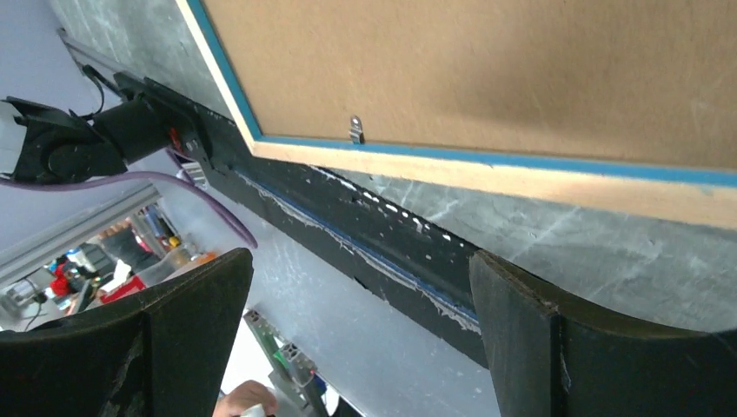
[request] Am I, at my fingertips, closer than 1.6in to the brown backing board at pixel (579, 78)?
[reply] No
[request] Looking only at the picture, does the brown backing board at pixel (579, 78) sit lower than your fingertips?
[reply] No
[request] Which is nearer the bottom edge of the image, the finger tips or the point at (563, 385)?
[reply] The point at (563, 385)
